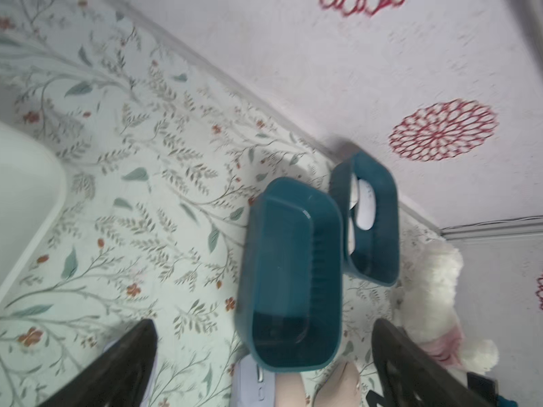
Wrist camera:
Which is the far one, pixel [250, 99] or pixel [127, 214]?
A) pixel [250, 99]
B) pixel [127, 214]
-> A)
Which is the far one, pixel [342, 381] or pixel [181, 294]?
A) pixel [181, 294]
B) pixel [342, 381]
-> B)
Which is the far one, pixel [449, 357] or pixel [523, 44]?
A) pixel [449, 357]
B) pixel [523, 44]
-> A)
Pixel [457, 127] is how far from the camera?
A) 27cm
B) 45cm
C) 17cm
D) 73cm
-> B)
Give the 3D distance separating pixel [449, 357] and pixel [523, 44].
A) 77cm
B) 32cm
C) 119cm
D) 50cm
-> D)
